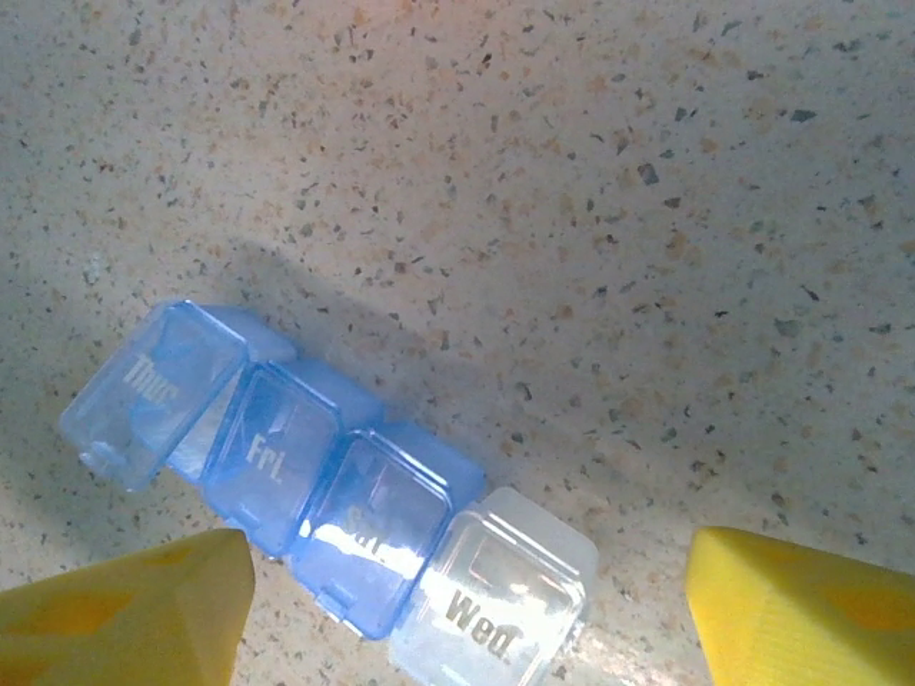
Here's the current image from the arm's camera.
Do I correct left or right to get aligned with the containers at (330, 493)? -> left
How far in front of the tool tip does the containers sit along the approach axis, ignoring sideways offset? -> 2.5 centimeters
